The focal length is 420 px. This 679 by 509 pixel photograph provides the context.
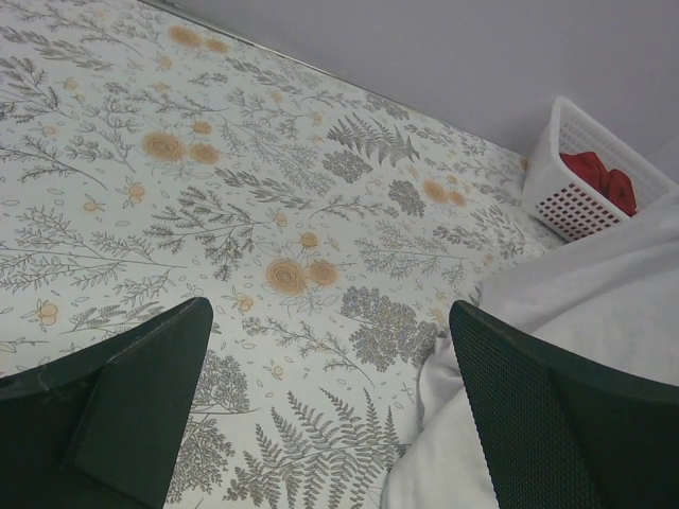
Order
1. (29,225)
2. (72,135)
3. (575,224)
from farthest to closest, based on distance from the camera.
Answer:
(575,224) → (72,135) → (29,225)

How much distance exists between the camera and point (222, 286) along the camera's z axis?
36.3 cm

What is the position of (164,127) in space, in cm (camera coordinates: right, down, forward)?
(-17.3, -13.6, 43.1)

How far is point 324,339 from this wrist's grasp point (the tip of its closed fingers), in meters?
0.24

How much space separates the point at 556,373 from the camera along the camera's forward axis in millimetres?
81

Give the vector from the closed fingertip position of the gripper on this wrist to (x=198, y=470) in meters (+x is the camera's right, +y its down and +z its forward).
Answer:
(-0.089, 0.127, 0.132)

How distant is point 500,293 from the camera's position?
0.48 m

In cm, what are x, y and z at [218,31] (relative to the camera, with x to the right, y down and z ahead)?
(-15.5, -31.2, 56.5)

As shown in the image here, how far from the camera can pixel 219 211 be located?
40.4 centimetres

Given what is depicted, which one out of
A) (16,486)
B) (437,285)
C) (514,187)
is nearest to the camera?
(16,486)

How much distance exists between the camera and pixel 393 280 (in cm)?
45.8

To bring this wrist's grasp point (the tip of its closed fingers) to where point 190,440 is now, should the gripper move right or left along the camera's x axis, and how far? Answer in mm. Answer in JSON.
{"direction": "left", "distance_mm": 97}

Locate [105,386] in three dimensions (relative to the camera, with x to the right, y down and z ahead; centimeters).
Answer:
(-4.5, 2.5, 8.2)

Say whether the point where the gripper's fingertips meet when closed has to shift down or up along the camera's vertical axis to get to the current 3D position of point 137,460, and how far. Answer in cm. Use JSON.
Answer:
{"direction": "down", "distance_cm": 2.9}

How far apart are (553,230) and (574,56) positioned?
28.5 centimetres

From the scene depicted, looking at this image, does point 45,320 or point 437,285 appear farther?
point 437,285

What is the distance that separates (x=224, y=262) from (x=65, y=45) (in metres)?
0.30

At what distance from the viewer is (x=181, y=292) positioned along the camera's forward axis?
34.4 cm

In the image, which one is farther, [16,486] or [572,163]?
[572,163]

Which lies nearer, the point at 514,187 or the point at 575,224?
the point at 575,224

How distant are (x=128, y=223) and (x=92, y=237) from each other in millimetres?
31

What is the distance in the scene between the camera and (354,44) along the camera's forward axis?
63.6 centimetres

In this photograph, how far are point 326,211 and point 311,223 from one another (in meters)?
0.03

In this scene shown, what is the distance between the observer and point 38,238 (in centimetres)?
31.6

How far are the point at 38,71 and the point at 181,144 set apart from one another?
0.15 m

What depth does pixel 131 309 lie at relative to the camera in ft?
1.04

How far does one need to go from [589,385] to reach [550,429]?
1.4cm
